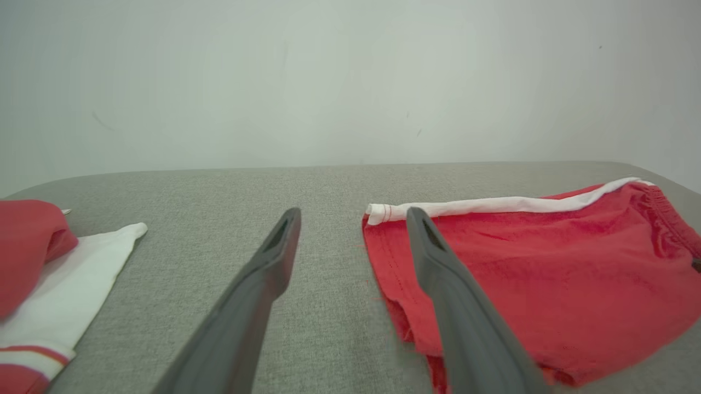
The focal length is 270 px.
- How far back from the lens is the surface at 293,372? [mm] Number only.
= 141
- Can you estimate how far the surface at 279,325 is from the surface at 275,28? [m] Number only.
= 0.428
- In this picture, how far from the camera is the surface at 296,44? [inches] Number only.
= 17.0
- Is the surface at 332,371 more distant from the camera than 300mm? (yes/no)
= no
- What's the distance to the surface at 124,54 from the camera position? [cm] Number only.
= 39.3
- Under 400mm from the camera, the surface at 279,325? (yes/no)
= yes
